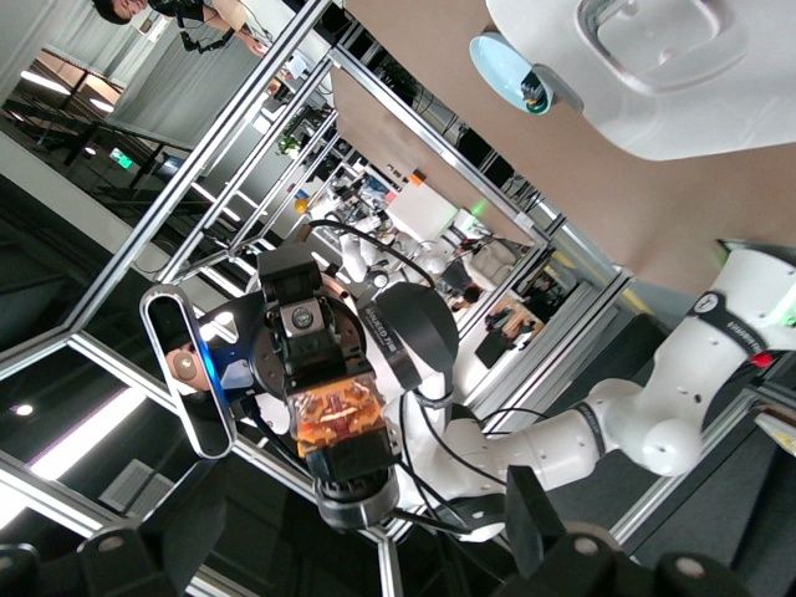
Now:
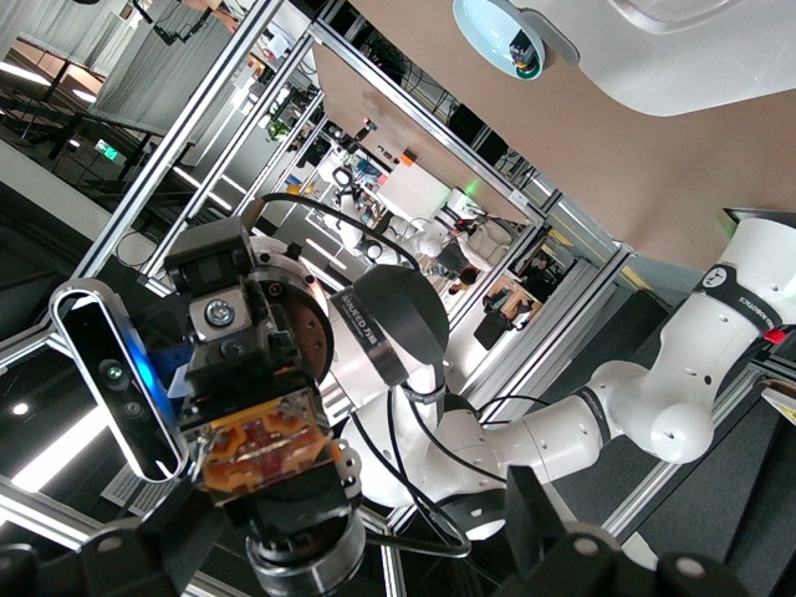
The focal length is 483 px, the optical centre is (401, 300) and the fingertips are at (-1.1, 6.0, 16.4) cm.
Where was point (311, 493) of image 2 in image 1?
[371, 448]
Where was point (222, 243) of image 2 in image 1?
[303, 265]
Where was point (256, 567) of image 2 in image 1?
[322, 502]
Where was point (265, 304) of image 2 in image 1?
[331, 313]
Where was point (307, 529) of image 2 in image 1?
[362, 476]
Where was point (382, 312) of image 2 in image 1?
[401, 324]
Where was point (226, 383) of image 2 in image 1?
[314, 366]
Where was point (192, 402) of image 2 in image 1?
[288, 378]
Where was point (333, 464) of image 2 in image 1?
[385, 429]
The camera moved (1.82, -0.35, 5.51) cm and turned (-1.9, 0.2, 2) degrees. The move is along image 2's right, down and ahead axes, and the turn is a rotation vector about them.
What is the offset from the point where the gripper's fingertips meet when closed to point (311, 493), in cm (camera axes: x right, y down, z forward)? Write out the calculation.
Match in image 1: (371, 448)
Lens distortion: small
Without the rotation = (371, 448) rotated by (1.9, -0.2, -2) degrees = (374, 432)
Parallax in x = 374 - 311 = 63 px
Pixels from centre = 374 - 401 = -27 px
Depth = (focal length * move right - pixels from centre * move ahead) / parallax = (483 * 1.82 - (-27) * 5.51) / 63 = (879.06 - (-148.77)) / 63 = 1027.83 / 63 = 16.3 cm
Right of the camera = (x - centre x) * depth / focal length = (311 - 401) * 16.3 / 483 = -3.0 cm
Down from the camera = (y - centre y) * depth / focal length = (493 - 300) * 16.3 / 483 = 6.5 cm
From the fingertips = (right, down, depth) - fingertips = (-3.0, 6.5, 16.3) - (-1.1, 6.0, 16.4) = (-1.9, 0.5, -0.1) cm
Between the fingers? yes
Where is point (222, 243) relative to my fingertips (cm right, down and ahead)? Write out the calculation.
Match in image 1: (303, 265)
Lens distortion: small
Without the rotation = (303, 265) rotated by (1.9, -0.2, -2) degrees = (300, 252)
Parallax in x = 300 - 222 = 78 px
Pixels from centre = 300 - 401 = -101 px
Depth = (focal length * move right - pixels from centre * move ahead) / parallax = (483 * 1.82 - (-101) * 5.51) / 78 = (879.06 - (-556.51)) / 78 = 1435.57 / 78 = 18.4 cm
Right of the camera = (x - centre x) * depth / focal length = (222 - 401) * 18.4 / 483 = -6.8 cm
Down from the camera = (y - centre y) * depth / focal length = (243 - 300) * 18.4 / 483 = -2.2 cm
From the fingertips = (right, down, depth) - fingertips = (-6.8, -2.2, 18.4) - (-1.1, 6.0, 16.4) = (-5.7, -8.2, 2.0) cm
Between the fingers? no
